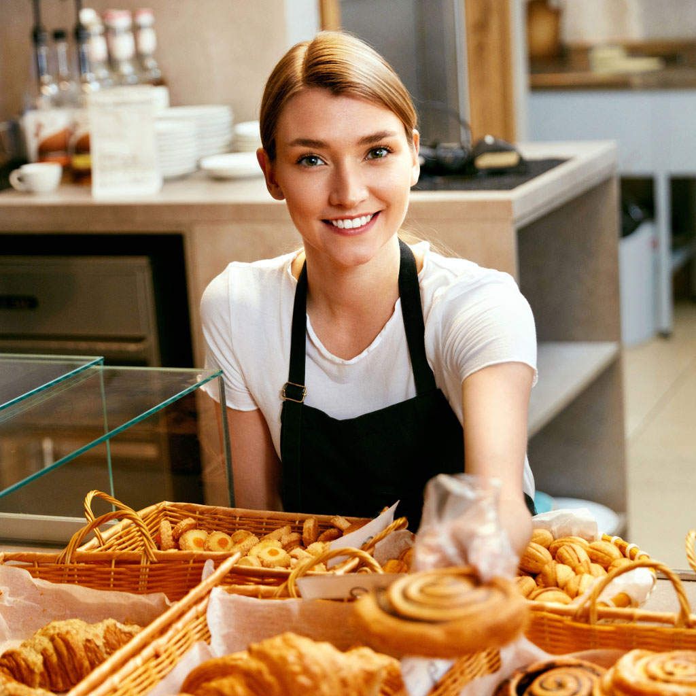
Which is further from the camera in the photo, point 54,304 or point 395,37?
point 395,37

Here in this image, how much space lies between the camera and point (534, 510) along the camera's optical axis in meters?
1.32

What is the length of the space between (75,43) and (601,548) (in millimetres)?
2242

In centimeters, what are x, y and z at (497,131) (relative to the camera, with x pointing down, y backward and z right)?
(-75, -345, 52)

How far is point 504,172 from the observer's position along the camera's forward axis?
7.07ft

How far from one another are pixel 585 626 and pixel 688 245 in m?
4.31

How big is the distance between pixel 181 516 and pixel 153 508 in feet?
0.12

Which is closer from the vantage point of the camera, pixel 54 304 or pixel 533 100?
pixel 54 304

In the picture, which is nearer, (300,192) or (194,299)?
(300,192)

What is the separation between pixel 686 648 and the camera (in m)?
0.81

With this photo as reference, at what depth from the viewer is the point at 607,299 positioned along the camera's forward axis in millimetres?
2537

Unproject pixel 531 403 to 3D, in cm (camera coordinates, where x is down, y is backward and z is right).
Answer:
(12, -222, 41)

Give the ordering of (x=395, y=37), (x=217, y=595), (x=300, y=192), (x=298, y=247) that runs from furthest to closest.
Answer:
(x=395, y=37), (x=298, y=247), (x=300, y=192), (x=217, y=595)

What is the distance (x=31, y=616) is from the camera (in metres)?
1.01

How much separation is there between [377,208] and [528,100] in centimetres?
350

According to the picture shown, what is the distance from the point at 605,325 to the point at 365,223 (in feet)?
4.73

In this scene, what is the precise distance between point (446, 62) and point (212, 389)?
2.26 m

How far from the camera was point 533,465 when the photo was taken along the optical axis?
2732 mm

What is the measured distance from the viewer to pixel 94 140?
232cm

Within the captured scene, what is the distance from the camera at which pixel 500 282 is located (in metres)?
1.31

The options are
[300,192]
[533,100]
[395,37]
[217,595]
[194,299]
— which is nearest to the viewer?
[217,595]

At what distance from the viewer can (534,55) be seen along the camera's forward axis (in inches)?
182

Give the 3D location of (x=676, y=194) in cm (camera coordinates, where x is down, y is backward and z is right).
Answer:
(-76, -490, 162)
